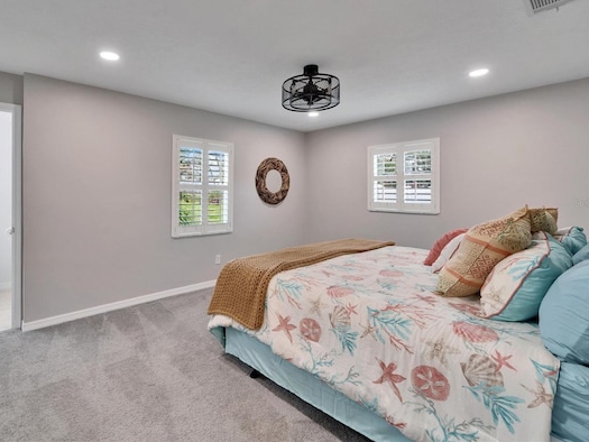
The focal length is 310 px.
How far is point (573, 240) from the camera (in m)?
1.744
